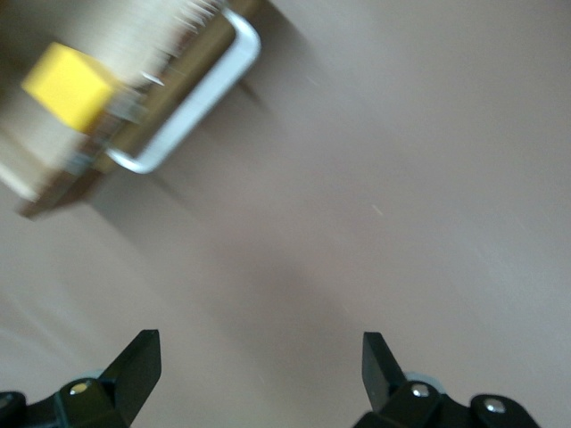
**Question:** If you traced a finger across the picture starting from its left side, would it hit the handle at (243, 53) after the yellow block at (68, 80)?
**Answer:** Yes.

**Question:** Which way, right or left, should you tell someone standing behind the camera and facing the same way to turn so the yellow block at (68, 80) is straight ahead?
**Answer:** Left.

